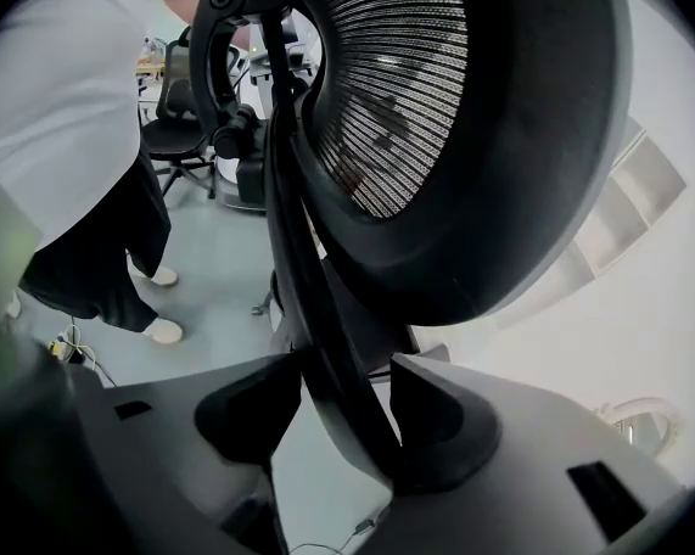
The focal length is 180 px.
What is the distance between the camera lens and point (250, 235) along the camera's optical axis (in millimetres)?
1119

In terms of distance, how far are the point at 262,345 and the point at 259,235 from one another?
71.5 centimetres

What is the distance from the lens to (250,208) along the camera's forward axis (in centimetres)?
121.5

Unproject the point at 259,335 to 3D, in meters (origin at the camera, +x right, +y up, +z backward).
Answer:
(-0.445, -0.297, -0.865)

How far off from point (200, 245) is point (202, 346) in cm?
59.3

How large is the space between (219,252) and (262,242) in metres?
0.279

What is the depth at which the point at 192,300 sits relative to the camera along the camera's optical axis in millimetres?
770

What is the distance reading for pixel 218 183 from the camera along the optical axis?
3.281ft

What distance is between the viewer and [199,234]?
939 millimetres

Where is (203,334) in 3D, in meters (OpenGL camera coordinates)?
(-0.683, -0.276, -0.729)

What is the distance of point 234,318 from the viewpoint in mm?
841

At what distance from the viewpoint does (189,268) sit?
82.6 centimetres

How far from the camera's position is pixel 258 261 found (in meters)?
1.064

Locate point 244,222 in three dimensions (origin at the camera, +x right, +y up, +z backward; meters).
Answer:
(-0.717, 0.380, -1.141)

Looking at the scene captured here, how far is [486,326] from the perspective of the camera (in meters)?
0.683
